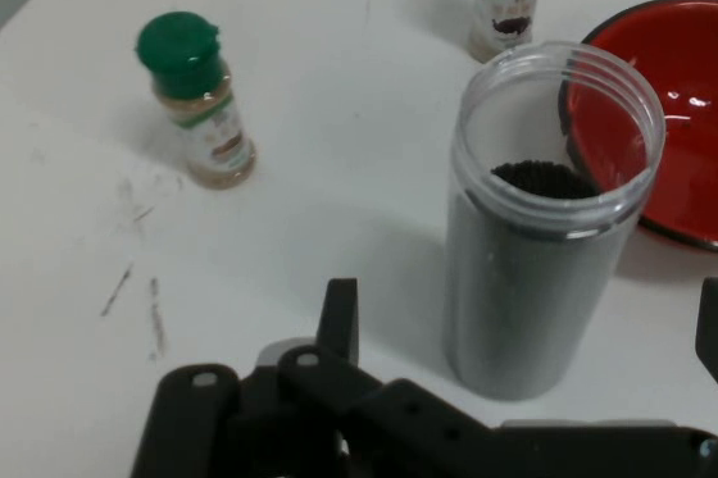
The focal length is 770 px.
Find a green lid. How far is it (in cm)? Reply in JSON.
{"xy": [178, 48], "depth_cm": 35.2}
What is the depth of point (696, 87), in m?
0.435
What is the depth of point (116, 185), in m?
0.431
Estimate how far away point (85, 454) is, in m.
0.353
